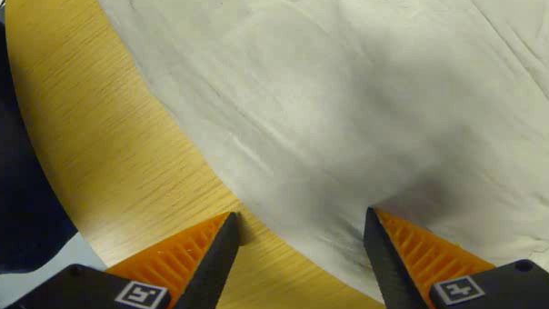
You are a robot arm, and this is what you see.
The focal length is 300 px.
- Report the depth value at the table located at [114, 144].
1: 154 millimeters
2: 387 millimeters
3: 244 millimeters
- 1
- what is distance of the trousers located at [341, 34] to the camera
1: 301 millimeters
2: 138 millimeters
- 2
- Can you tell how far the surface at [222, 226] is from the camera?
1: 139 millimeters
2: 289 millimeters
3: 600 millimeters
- 1
